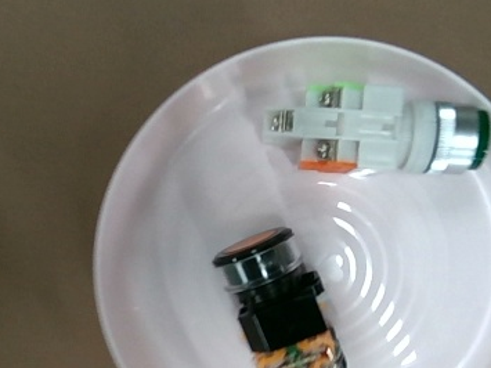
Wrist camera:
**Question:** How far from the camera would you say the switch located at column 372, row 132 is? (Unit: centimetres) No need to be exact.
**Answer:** Approximately 19 cm.

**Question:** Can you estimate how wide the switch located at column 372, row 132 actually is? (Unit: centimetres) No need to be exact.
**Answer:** About 3 cm.

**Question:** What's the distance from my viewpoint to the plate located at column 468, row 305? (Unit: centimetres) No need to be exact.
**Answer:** Roughly 22 cm from the viewpoint.

